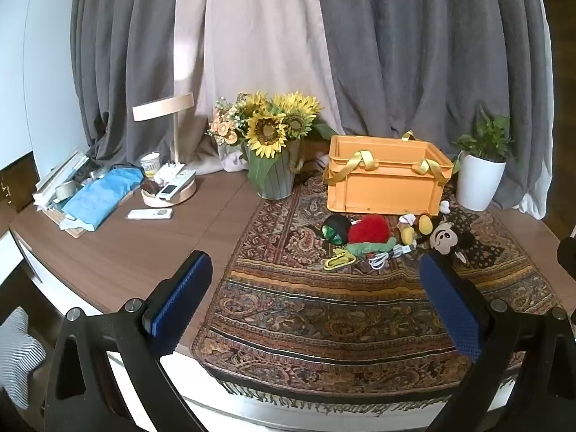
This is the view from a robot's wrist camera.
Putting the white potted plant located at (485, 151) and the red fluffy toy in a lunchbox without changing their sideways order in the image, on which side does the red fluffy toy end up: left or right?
Left.

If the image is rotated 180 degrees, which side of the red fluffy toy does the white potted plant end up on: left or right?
Left.

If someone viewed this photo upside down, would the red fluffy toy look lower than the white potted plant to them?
No.

